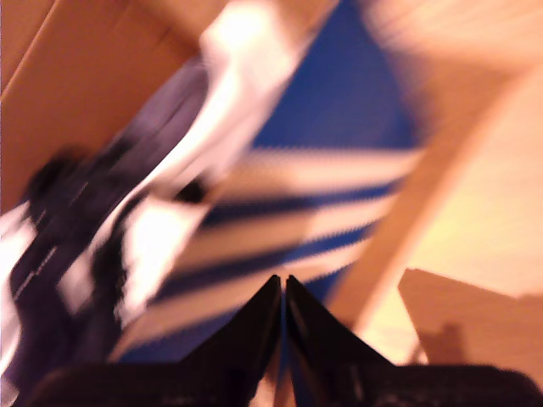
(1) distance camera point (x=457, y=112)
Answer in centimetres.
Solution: The distance between the lens and point (x=457, y=112) is 20.5 centimetres.
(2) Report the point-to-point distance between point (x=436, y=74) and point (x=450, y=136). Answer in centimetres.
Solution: Straight-line distance, point (x=436, y=74) to point (x=450, y=136): 4.1 centimetres.
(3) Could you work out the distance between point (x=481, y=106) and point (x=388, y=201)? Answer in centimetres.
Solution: A straight line from point (x=481, y=106) to point (x=388, y=201) would be 6.7 centimetres long.
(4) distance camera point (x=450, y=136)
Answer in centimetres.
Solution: The distance from the camera to point (x=450, y=136) is 20.3 centimetres.
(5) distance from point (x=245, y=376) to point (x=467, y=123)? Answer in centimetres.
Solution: A string stretched from point (x=245, y=376) to point (x=467, y=123) would measure 18.2 centimetres.
